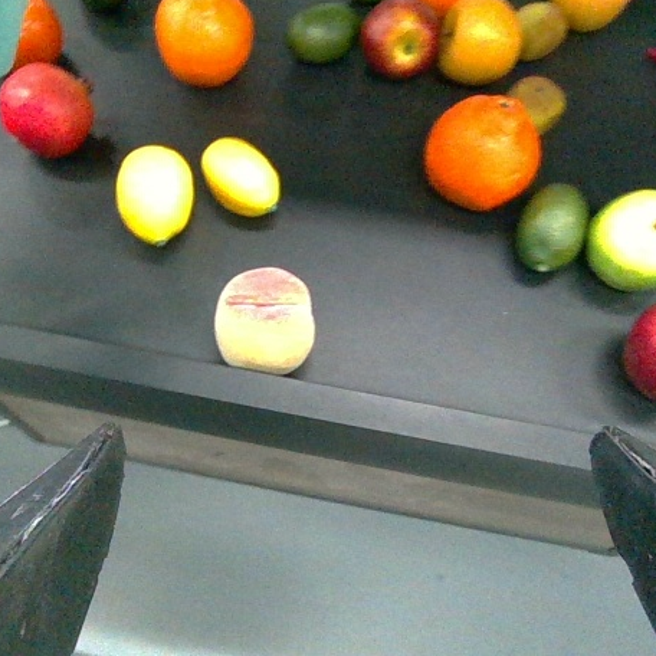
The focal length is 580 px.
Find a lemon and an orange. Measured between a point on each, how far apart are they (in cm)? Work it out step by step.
Lemon: at (154, 187), depth ~ 46.7 cm
Orange: at (484, 153), depth ~ 46.8 cm
Difference in the image plane ~ 27.1 cm
Depth difference = 46.8 - 46.7 = 0.1 cm
Straight-line distance = sqrt(difference in the image plane**2 + depth difference**2) = sqrt(27.1**2 + 0.1**2) = 27.1 cm
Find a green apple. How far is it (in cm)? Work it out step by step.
Pixel: (646, 238)
Edges: (639, 190), (651, 288)
Apparent size = sqrt((651 - 639)**2 + (288 - 190)**2) = 99 px
Physical size ~ 8.3 cm
Distance = focal length * physical size / apparent size = 580 * 8.3 / 99 = 48.6 cm
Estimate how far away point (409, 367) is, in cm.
45.7
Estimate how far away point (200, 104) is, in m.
0.583
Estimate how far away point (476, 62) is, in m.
0.564
